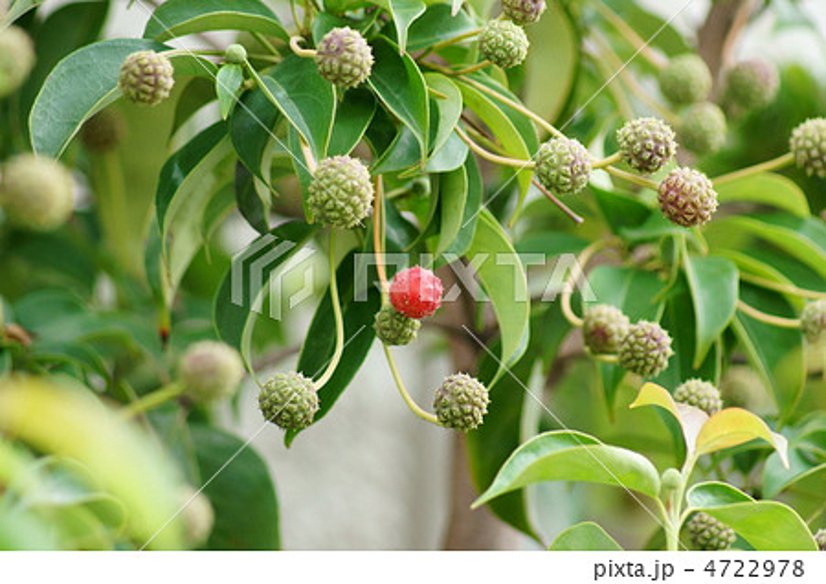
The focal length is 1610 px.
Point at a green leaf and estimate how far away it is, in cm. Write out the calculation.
Position in the image: (353, 335)
Edges: (289, 445), (358, 254)
Apparent size = √((358 - 289)² + (445 - 254)²) = 203 px
True size ≈ 6.4 cm
Distance = focal length · true size / apparent size = 1610 · 6.4 / 203 = 50.8 cm
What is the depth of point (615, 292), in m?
0.566
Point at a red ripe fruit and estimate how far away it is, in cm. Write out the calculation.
Position in the image: (415, 292)
Edges: (391, 289), (441, 294)
Apparent size = √((441 - 391)² + (294 - 289)²) = 50 px
True size ≈ 1.5 cm
Distance = focal length · true size / apparent size = 1610 · 1.5 / 50 = 48.3 cm
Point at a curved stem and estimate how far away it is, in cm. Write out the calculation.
Position in the image: (336, 316)
Edges: (325, 384), (334, 228)
Apparent size = √((334 - 325)² + (384 - 228)²) = 156 px
True size ≈ 4.8 cm
Distance = focal length · true size / apparent size = 1610 · 4.8 / 156 = 49.5 cm
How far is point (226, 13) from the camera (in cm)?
50.1
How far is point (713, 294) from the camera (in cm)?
55.0
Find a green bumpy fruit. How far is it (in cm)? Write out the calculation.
Position in the image: (340, 193)
Edges: (334, 226), (347, 157)
Apparent size = √((347 - 334)² + (226 - 157)²) = 70 px
True size ≈ 2.0 cm
Distance = focal length · true size / apparent size = 1610 · 2.0 / 70 = 46.0 cm
